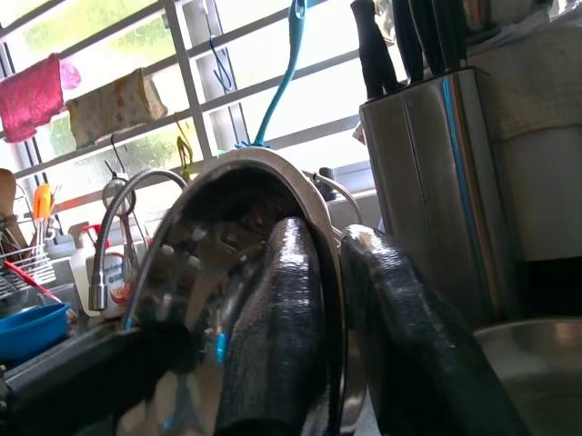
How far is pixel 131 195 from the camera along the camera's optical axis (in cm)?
73.7

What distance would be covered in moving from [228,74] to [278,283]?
2.318 ft

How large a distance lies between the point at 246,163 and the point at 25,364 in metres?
0.657

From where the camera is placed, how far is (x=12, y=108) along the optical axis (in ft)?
2.945

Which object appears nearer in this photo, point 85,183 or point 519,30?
point 519,30

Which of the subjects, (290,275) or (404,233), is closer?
(290,275)

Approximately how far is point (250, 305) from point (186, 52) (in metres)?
0.734

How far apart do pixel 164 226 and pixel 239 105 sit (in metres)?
0.579

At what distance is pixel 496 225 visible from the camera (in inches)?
11.99

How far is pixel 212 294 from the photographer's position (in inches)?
7.83

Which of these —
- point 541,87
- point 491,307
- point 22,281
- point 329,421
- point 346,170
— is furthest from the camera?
point 22,281

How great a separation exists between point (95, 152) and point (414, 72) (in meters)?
0.722

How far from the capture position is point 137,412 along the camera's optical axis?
0.174 metres

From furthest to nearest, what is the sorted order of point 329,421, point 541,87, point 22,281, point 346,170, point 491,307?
point 22,281, point 346,170, point 541,87, point 491,307, point 329,421

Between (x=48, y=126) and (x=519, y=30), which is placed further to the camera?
(x=48, y=126)

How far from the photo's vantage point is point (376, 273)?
0.229 ft

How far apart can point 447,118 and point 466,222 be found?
0.089 meters

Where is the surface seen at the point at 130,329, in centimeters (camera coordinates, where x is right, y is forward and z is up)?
(-8.4, 19.0, -6.2)

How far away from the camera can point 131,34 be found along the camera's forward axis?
76.0cm

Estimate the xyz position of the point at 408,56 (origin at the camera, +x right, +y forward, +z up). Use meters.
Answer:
(0.123, 0.376, 0.162)

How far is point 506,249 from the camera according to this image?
1.009ft

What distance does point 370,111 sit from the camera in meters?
0.346

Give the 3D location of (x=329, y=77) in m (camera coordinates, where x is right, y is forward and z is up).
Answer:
(0.065, 0.608, 0.225)
